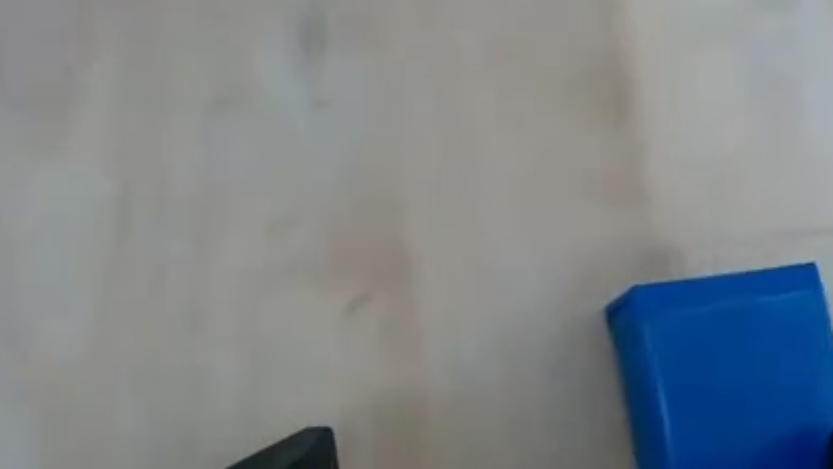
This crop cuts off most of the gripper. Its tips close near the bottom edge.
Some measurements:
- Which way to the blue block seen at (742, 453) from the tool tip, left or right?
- right
